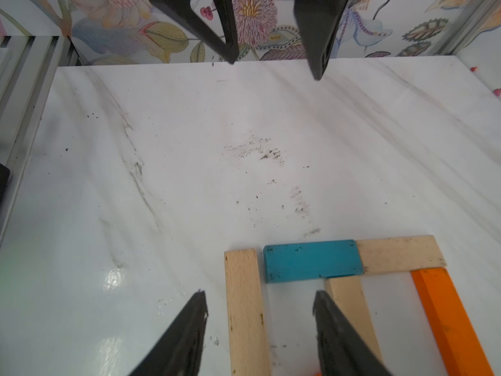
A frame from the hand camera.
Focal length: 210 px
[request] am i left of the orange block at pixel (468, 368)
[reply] yes
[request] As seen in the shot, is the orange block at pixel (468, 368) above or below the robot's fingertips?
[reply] below
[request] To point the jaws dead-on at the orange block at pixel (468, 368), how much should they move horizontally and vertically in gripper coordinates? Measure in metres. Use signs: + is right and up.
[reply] 0.168, -0.113
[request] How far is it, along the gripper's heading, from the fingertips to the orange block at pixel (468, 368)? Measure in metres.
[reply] 0.030
